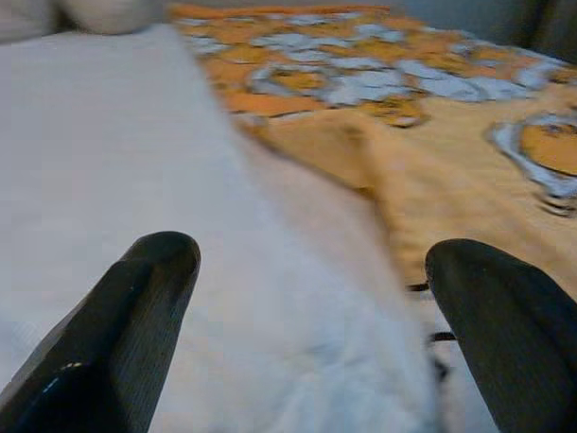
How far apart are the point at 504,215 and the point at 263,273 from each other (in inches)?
8.52

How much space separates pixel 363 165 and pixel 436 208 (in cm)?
8.9

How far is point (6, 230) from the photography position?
374 mm

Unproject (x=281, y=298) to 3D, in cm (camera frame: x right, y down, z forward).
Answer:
(-0.6, 6.8, 32.0)

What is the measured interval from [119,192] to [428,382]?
0.363m

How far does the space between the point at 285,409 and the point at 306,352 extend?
0.044 meters

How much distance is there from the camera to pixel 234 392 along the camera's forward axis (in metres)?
0.264

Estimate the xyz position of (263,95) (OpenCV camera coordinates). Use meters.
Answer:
(-0.042, -0.205, 0.647)

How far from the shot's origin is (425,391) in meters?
0.289

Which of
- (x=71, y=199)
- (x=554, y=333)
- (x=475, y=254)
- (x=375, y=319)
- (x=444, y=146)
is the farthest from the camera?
(x=444, y=146)

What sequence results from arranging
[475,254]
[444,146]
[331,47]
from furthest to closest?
[331,47] > [444,146] > [475,254]

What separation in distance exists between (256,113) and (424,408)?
0.444 metres

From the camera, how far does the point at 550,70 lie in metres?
0.813

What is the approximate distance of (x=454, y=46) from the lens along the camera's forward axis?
96.1 cm

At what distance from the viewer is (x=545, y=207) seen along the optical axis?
1.331 feet

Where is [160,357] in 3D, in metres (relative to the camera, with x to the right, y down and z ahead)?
(-0.026, 0.029, 0.078)

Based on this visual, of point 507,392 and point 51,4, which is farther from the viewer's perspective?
point 51,4

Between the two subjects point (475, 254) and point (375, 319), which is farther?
point (375, 319)

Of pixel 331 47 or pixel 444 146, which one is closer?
pixel 444 146

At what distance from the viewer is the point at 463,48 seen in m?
0.946

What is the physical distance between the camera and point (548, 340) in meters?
0.062

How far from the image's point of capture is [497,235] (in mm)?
331

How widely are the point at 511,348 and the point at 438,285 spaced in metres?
0.031
